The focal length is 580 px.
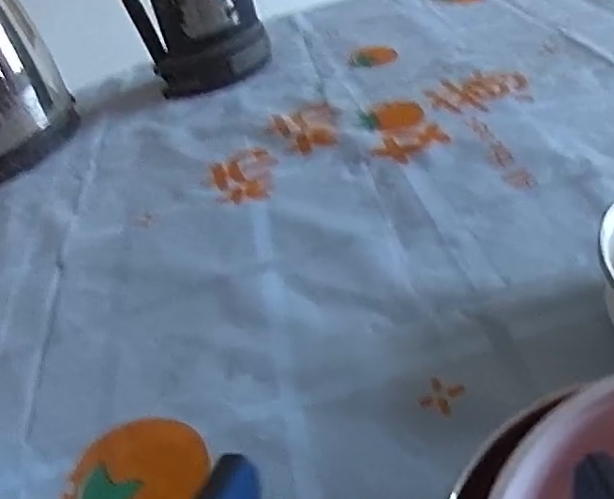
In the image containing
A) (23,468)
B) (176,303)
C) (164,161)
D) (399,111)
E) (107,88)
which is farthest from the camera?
(107,88)

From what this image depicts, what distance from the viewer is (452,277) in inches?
11.97

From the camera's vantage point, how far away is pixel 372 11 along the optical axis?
0.707 metres

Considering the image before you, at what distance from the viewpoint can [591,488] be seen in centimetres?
9.3

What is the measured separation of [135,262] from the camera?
39.7 centimetres

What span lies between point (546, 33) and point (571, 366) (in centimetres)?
44.0

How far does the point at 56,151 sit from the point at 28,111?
0.200 feet

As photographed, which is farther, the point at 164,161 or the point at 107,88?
the point at 107,88

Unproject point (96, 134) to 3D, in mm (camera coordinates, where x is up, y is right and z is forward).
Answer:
(134, -245, 622)

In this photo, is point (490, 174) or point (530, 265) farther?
point (490, 174)

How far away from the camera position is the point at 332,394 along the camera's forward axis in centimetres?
26.5

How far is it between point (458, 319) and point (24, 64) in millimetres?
575

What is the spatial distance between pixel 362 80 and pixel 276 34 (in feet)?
0.802

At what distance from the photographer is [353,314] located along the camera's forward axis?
0.988ft

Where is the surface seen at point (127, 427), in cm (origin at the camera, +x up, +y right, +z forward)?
(-9.0, -9.7, 28.4)

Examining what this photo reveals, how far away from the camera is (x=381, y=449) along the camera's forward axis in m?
0.235

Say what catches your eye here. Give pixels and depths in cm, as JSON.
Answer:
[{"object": "orange-printed tablecloth", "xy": [335, 257], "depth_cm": 34.1}]

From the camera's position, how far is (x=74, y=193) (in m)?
0.517
